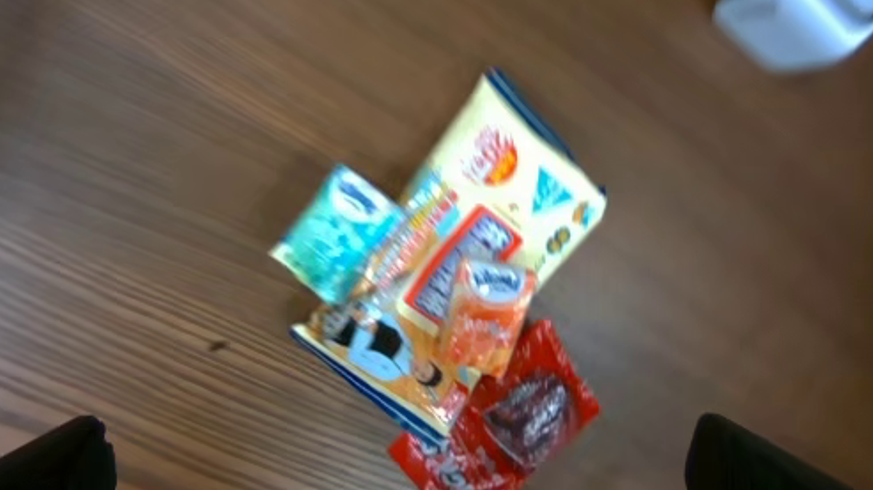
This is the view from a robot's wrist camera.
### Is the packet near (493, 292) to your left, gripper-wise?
nope

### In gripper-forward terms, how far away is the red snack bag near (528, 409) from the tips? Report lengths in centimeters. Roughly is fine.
approx. 26 centimeters

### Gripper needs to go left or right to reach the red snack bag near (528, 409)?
right

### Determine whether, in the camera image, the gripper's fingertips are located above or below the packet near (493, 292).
below

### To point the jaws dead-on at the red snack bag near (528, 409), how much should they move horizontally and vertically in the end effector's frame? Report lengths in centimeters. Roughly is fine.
right 10 centimeters, down 23 centimeters

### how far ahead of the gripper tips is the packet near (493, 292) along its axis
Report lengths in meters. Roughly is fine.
approx. 0.24 meters

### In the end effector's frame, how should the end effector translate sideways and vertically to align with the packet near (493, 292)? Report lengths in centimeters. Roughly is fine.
right 6 centimeters, down 12 centimeters

